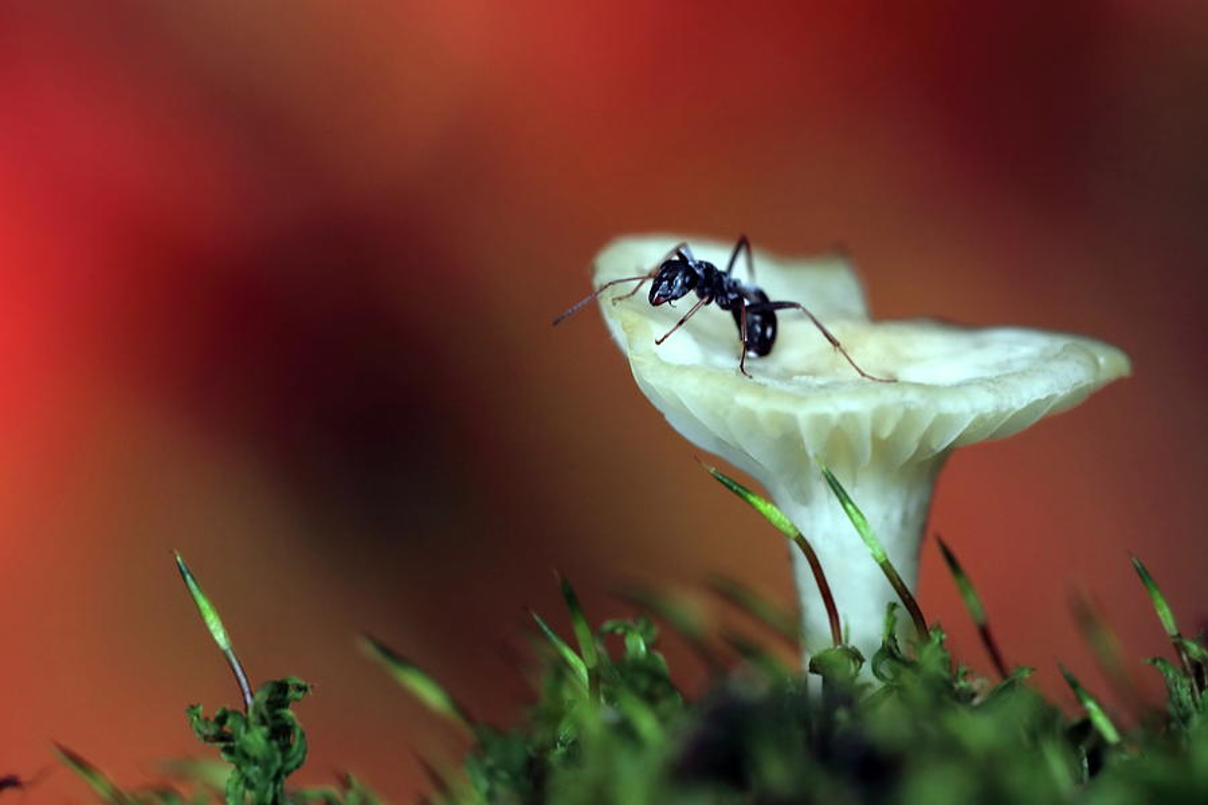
The ant at (720, 294) appears at a camera distance of 3 inches.
